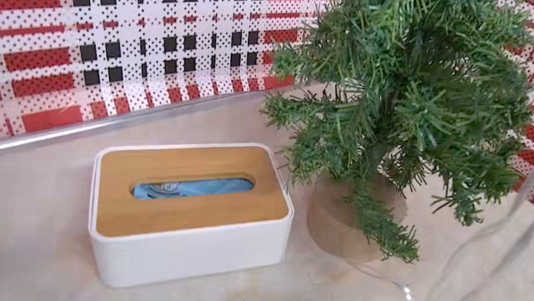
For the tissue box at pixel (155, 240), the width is 18.0 cm.
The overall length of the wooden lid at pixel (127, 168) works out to 16.9 cm.
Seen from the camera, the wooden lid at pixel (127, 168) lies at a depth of 39.3 cm.
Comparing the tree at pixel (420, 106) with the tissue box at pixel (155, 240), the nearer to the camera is the tree.
